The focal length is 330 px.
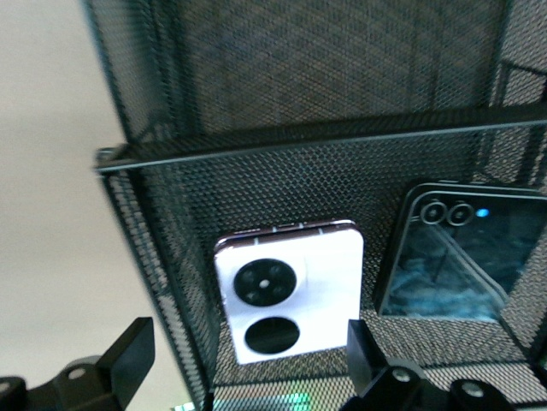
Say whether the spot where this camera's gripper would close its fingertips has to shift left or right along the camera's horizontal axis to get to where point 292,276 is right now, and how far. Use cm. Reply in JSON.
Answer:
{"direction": "right", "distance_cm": 2.0}

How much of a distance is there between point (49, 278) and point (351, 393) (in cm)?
32.5

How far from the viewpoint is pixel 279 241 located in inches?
6.37

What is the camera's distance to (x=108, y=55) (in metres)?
0.138

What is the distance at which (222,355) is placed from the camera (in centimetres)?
26.0

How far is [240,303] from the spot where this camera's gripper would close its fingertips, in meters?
0.017

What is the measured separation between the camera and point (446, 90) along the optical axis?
0.267m

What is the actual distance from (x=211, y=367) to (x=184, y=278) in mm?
81

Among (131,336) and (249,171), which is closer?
(131,336)

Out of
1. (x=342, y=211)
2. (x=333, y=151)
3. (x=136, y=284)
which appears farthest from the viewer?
(x=136, y=284)

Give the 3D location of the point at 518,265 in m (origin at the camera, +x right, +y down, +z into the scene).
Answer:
(0.139, 0.034, 0.187)

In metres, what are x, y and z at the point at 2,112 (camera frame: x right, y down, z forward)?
(-0.223, -0.077, 0.267)

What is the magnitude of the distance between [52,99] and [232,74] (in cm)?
14.8

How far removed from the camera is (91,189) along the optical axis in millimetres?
303

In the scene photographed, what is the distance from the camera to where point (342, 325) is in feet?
0.636

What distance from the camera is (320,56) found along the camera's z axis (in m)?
0.251

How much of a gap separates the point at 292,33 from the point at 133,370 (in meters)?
0.234

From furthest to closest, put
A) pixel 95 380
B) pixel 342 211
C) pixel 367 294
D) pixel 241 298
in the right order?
pixel 342 211 → pixel 367 294 → pixel 241 298 → pixel 95 380

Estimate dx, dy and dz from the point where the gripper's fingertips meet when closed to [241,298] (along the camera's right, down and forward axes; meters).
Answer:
(-0.007, -0.012, 0.009)

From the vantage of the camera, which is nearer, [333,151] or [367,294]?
[367,294]

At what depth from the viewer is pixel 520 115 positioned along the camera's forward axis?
133 mm

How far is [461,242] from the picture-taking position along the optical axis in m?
0.177

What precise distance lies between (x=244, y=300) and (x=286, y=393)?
113 mm

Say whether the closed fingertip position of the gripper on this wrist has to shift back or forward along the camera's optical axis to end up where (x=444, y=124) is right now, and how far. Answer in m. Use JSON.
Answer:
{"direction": "back", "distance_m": 0.035}

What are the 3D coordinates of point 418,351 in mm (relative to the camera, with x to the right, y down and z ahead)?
(110, 111, 253)

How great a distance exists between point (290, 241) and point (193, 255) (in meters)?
0.117
